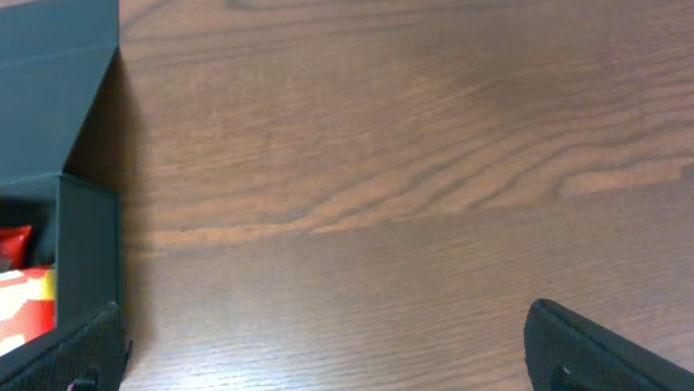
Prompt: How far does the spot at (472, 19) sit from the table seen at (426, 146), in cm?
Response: ~13.8 centimeters

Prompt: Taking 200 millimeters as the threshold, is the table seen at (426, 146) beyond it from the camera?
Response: yes

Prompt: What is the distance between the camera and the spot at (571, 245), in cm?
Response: ~36.4 centimeters

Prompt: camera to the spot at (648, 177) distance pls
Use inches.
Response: ~14.6 inches

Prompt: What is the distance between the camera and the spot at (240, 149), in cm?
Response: ~39.6 centimeters

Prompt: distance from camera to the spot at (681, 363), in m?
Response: ~0.343 meters

